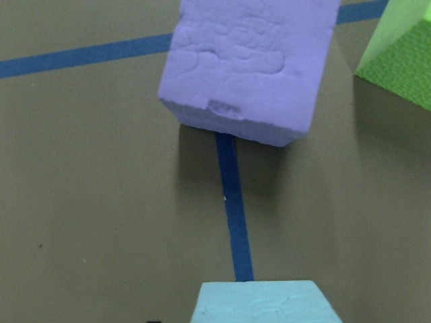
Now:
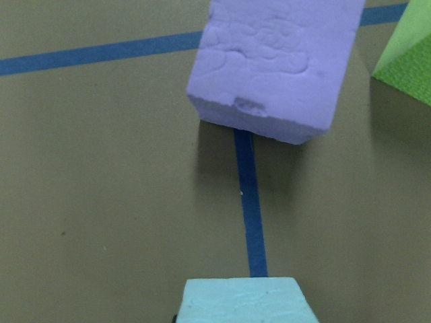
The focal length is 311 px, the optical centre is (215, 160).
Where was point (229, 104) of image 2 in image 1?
[204, 107]
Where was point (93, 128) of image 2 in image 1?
[69, 135]
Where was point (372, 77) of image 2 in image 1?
[355, 75]
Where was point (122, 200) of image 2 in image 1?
[101, 209]
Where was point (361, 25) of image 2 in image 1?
[342, 22]
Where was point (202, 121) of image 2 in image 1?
[182, 125]
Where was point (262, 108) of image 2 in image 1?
[238, 111]
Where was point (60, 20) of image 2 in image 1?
[32, 24]
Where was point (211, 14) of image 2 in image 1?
[181, 13]
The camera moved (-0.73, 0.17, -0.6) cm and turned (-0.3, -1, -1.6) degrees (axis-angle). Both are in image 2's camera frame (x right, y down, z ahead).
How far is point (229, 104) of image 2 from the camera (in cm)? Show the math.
Match in image 1: (204, 107)
Lens distortion: small
With the camera's turn undone = (204, 107) rotated by (0.3, 1, 1.6) degrees = (211, 105)
Parallax in x = 211 - 229 = -18 px
Pixels from centre = 211 - 215 = -4 px
Depth = (focal length × move right - pixels from centre × move ahead) / parallax = (311 × (-0.73) - (-4) × (-0.6)) / (-18) = (-227.03 - 2.4) / (-18) = -229.43 / (-18) = 12.7 cm
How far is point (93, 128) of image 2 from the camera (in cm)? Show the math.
Match in image 1: (69, 135)
Lens distortion: small
With the camera's turn undone = (69, 135) rotated by (0.3, 1, 1.6) degrees = (76, 130)
Parallax in x = 76 - 93 = -17 px
Pixels from centre = 76 - 215 = -139 px
Depth = (focal length × move right - pixels from centre × move ahead) / parallax = (311 × (-0.73) - (-139) × (-0.6)) / (-17) = (-227.03 - 83.4) / (-17) = -310.43 / (-17) = 18.3 cm
